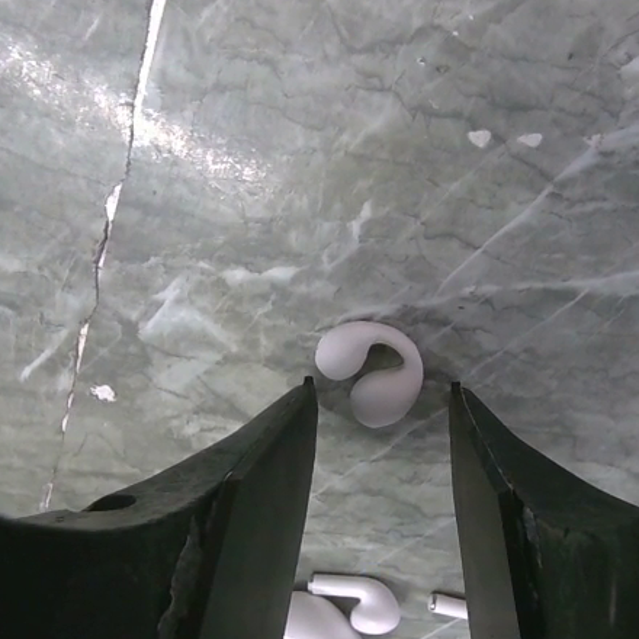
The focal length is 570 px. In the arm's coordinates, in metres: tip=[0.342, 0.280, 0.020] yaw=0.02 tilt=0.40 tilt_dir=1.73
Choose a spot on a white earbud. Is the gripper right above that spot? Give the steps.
White earbud: pixel (375, 616)
Where the gripper would land: (379, 399)
Offset right in the picture ≈ -0.003 m
Offset up in the picture ≈ -0.084 m
Picture right, in the arm's axes = (cos(yaw), sin(yaw)) = (cos(0.02), sin(0.02)) = (1.000, 0.020)
Picture up, in the arm's axes = (-sin(yaw), cos(yaw)) = (-0.020, 1.000)
Move = offset right · picture right + offset up · picture up = -0.003 · (1.000, 0.020) + (-0.084) · (-0.020, 1.000) = (-0.001, -0.084) m
Target = tip + move = (0.342, 0.280) + (-0.001, -0.084) = (0.341, 0.196) m
Length of the move = √((-0.001)² + (-0.084)²) = 0.084 m
Lined up (within 0.02 m)? 0.084 ≥ 0.02, so no
